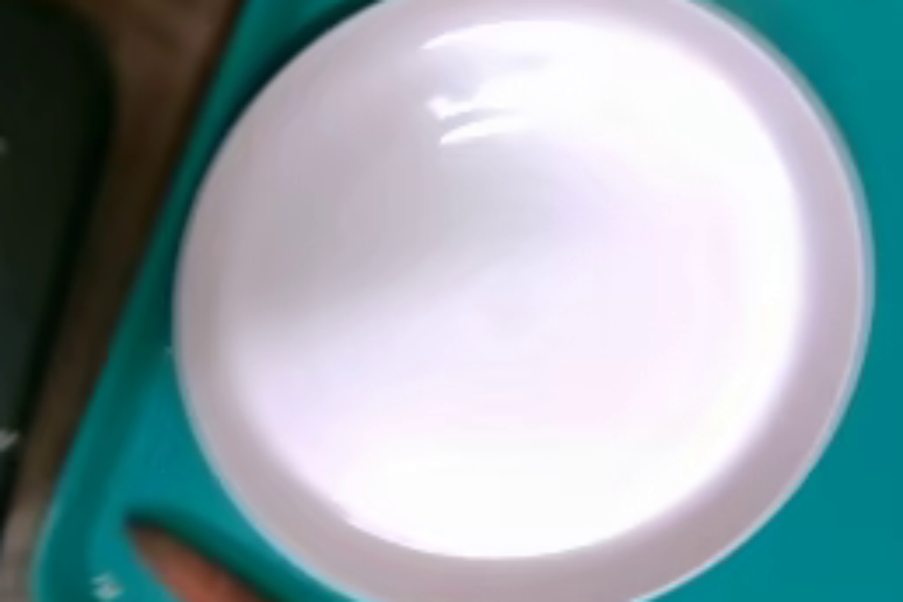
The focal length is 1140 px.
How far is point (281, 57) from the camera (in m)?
0.303
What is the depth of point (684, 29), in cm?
29.3
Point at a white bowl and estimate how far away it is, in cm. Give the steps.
Location: (523, 267)
Edge pixels: (176, 295), (869, 295)
Apparent size = 869 - 176 = 693 px
Physical size ~ 18.9 cm
Depth = focal length * physical size / apparent size = 1140 * 18.9 / 693 = 31.1 cm
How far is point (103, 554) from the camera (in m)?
0.346
